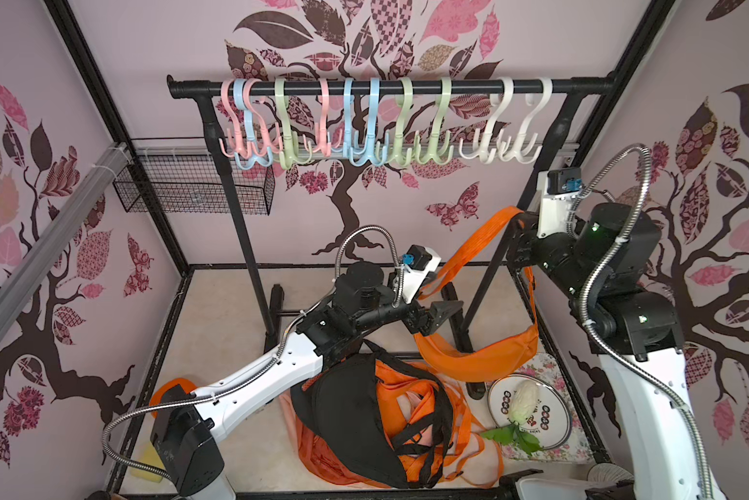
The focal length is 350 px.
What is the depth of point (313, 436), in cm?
78.2
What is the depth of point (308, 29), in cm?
74.8
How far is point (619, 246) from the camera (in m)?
0.386
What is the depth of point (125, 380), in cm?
93.5
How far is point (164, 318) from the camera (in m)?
1.153
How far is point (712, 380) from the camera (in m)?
0.636
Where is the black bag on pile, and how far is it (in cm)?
(379, 414), 80.5 cm
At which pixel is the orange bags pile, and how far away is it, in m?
(357, 418), 0.774 m
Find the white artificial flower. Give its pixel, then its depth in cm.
(523, 402), 86.6 cm
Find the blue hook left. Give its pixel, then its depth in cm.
(239, 87), 51.2 cm
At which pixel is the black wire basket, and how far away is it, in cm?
(179, 186), 123.5 cm
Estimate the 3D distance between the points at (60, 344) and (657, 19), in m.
1.386
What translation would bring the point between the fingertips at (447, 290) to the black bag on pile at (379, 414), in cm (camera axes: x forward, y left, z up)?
15.6, 10.6, -28.0
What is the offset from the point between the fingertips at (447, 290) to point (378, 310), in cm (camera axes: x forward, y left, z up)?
-7.2, 13.4, -3.4
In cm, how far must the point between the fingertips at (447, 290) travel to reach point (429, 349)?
19.7
